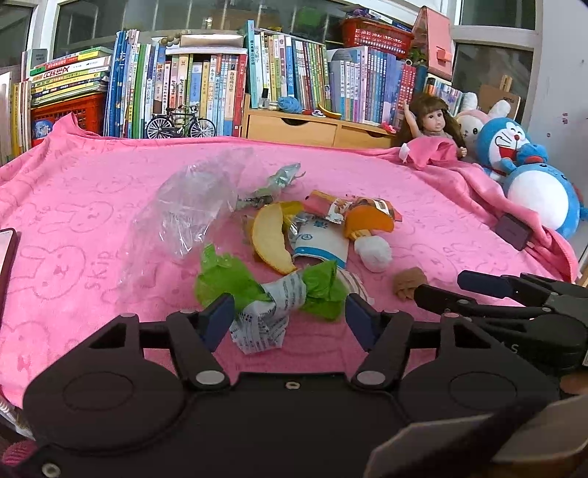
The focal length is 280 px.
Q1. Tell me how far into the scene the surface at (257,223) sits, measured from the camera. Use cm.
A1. The camera is 25.4 centimeters from the surface at (257,223).

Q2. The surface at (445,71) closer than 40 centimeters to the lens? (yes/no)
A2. No.

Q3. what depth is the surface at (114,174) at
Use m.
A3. 0.388 meters from the camera.

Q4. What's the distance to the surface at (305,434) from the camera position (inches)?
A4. That's 1.7 inches.

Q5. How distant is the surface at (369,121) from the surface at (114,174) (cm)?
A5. 67.1 centimeters or so.

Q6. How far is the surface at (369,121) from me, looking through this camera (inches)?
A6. 29.0 inches.

